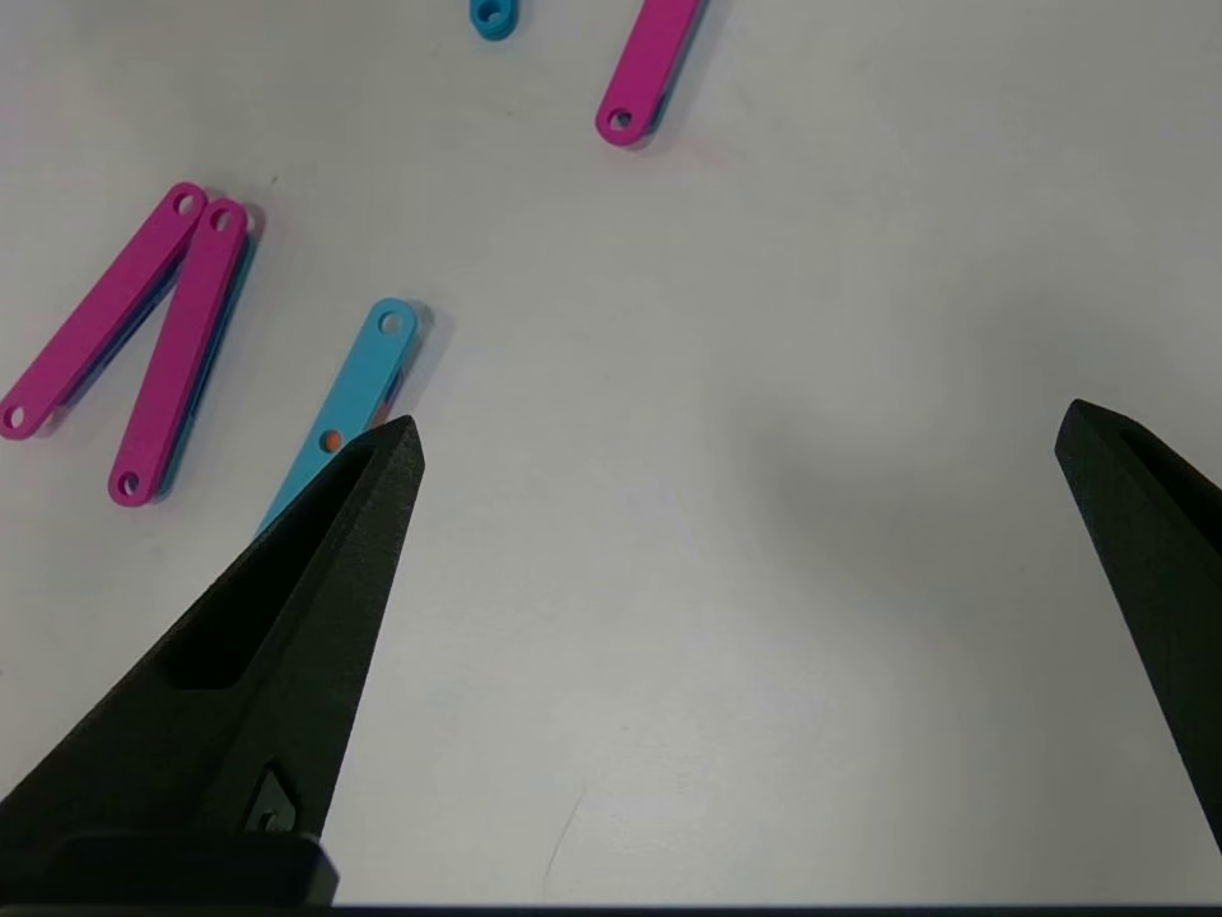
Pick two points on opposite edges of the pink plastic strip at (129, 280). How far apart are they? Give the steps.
Real size ~ 12.9 cm
Edge pixels: (5, 436), (201, 191)
Size in pixels = sqrt((201 - 5)**2 + (436 - 191)**2) = 314 px
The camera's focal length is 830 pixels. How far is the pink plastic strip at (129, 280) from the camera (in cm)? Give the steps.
Distance from the camera = focal length * real size / size in pixels = 830 * 12.9 / 314 = 34.1 cm
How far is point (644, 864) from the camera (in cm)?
28.0
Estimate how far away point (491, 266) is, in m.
0.324
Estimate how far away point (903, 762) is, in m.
0.272
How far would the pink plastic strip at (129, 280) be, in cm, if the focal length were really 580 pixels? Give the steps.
Distance from the camera = focal length * real size / size in pixels = 580 * 12.9 / 314 = 23.8 cm
